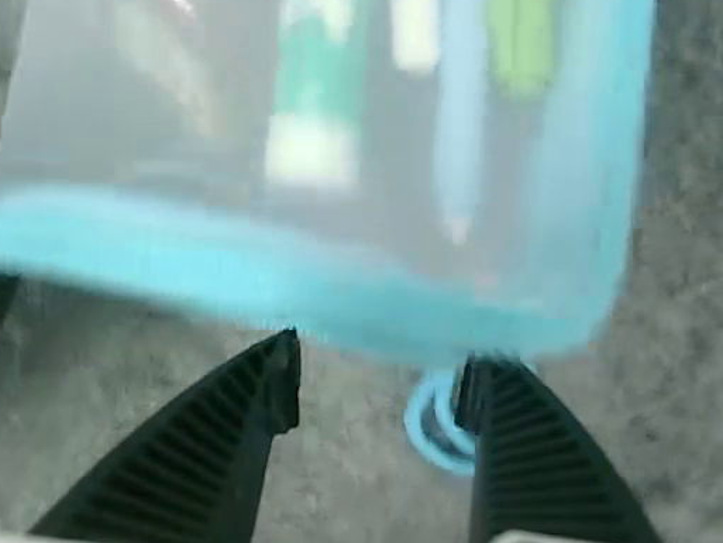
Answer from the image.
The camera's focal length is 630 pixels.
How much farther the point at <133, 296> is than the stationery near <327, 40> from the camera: 3.0 cm.
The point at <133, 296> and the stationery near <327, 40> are 11.1 cm apart.
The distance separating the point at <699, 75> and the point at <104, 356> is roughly 22.7 cm.
